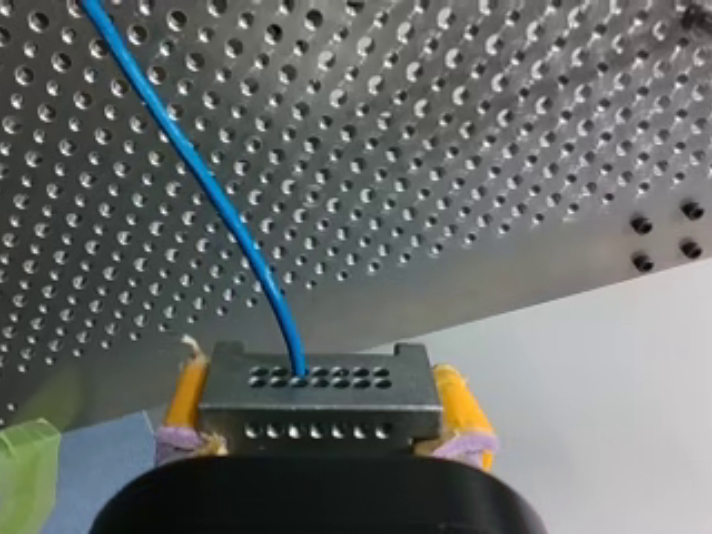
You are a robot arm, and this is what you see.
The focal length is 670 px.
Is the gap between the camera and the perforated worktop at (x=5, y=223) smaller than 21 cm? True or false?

False

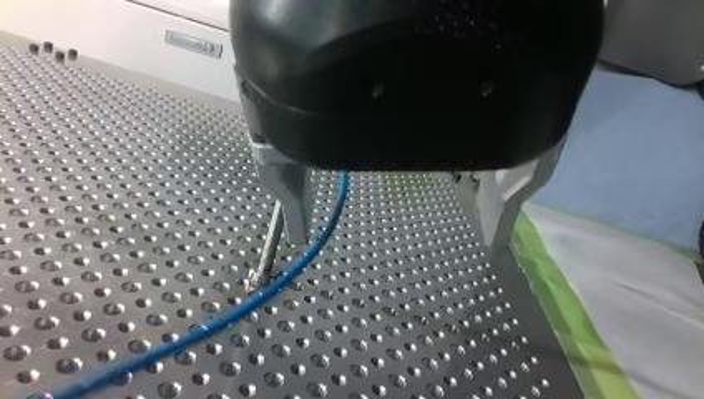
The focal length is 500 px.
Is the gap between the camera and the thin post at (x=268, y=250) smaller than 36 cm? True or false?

True

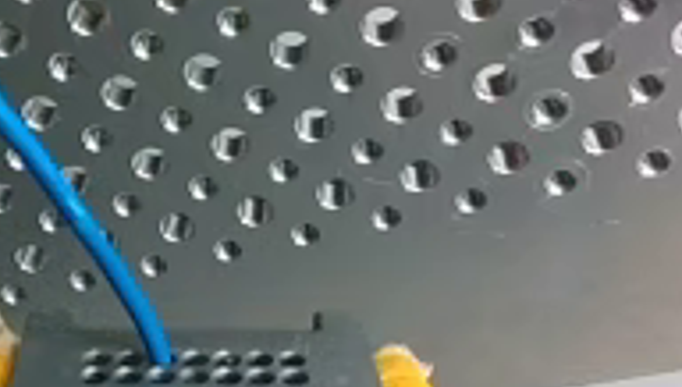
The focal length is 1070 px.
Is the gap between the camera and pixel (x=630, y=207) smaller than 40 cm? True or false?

True

